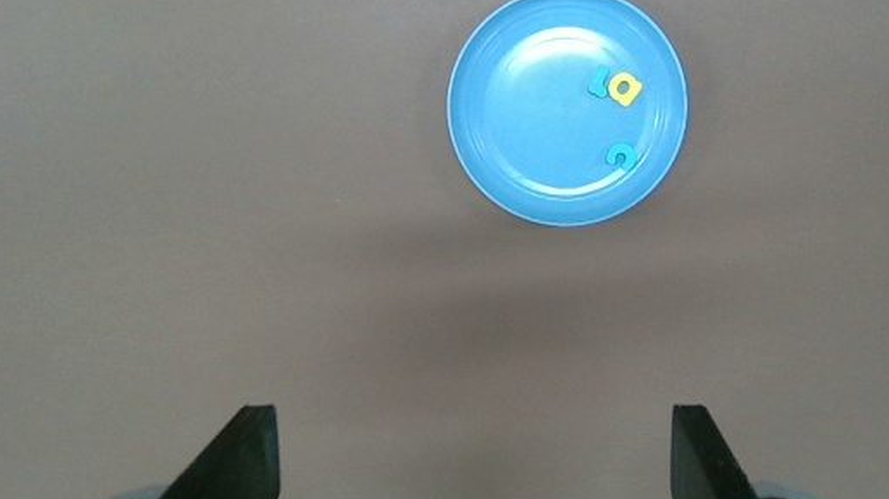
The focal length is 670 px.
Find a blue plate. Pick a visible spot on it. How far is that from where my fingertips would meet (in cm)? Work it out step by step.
Where the fingertips would meet: at (476, 419), depth ≈ 16.4 cm
Blue plate: at (569, 81), depth ≈ 56.3 cm
Forward = object depth - fingertip depth = 56.3 - 16.4 = 39.9 cm
Right of the fingertips ≈ 5.3 cm
Down from the fingertips ≈ -13.5 cm
Distance = √(forward² + right² + down²) = √(39.9² + 5.3² + (-13.5)²) = 42.5 cm
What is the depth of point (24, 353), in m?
0.616
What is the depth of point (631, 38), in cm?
55.3
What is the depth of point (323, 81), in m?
0.574
